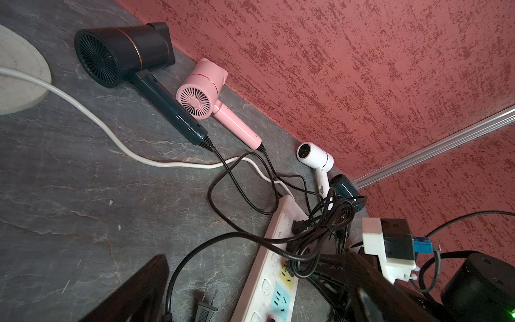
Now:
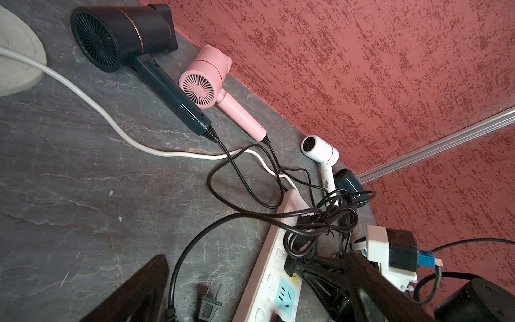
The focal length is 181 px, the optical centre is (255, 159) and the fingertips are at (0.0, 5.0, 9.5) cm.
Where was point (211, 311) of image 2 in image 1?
[206, 316]
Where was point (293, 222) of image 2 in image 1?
[288, 228]
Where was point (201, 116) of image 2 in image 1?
[197, 127]
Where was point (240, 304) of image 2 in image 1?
[236, 309]
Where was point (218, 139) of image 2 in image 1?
[214, 149]
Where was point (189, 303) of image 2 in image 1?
[186, 309]
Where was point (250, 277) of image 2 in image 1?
[245, 283]
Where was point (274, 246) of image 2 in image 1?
[269, 252]
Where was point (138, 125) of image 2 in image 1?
[137, 137]
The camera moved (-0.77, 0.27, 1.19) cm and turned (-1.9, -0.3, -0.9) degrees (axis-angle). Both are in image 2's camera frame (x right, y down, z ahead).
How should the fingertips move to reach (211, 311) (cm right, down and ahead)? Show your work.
Same point in image 1: (206, 316)
Lens distortion: small
Without the rotation = (206, 316) rotated by (1.9, 0.3, 0.9) degrees = (206, 305)
Parallax in y = 305 - 311 = -6 px, too small to triangulate
Depth by eye: about 20.1 cm
Right of the camera: about -5.0 cm
Down from the camera: about 15.8 cm
Offset = (right, down, depth) - fingertips = (-5.0, 15.8, 20.1) - (0.0, 5.0, 9.5) = (-5.0, 10.8, 10.6) cm
Would closing now pinch that exact spot? no
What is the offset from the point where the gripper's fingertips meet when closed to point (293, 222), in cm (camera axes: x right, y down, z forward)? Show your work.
Same point in image 1: (288, 228)
Lens distortion: small
Without the rotation = (288, 228) rotated by (1.9, 0.3, 0.9) degrees = (288, 222)
Parallax in x = 288 - 293 = -5 px, too small to triangulate
Depth by eye: about 34.1 cm
Right of the camera: about 7.1 cm
Down from the camera: about 11.1 cm
Offset = (right, down, depth) - fingertips = (7.1, 11.1, 34.1) - (0.0, 5.0, 9.5) = (7.1, 6.1, 24.6) cm
Would closing now pinch that exact spot? no
